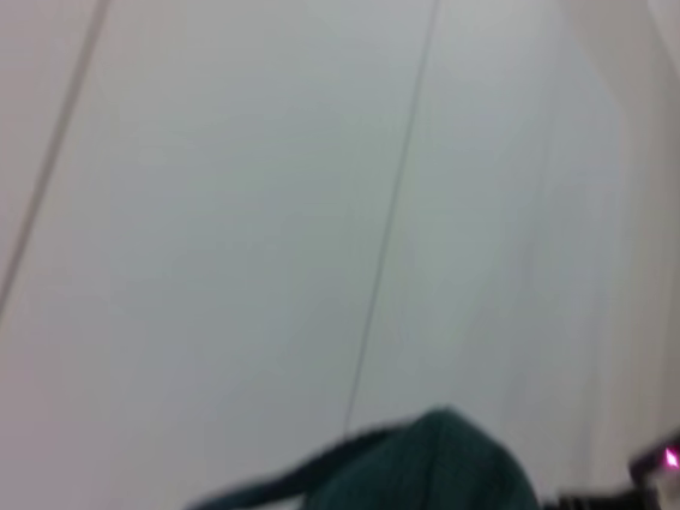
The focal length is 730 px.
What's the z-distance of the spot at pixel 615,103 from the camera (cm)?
The spot at pixel 615,103 sits about 121 cm away.

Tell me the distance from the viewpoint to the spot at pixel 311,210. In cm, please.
66 cm.

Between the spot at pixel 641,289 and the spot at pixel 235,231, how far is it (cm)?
They're about 98 cm apart.

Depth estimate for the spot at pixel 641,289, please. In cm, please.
The spot at pixel 641,289 sits about 134 cm away.

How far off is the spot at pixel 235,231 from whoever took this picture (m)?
Around 0.59 m.

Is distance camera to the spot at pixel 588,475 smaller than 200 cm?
yes

